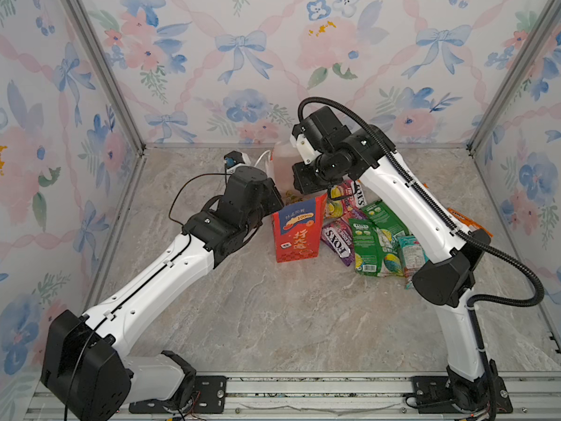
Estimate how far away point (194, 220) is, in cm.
56.4
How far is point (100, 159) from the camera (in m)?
1.030
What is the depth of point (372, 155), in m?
0.550
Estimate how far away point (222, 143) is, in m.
1.257
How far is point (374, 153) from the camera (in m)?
0.552
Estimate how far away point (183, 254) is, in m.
0.512
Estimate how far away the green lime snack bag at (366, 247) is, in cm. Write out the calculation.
True size ~ 16.3 cm
Edges: (363, 218), (369, 276)
Size in the image = sqrt((369 - 363)**2 + (276 - 218)**2) = 58 px
Focal length ~ 350 px
Distance from the camera = focal length * true size / size in the image = 350 * 16.3 / 58 = 98.4 cm
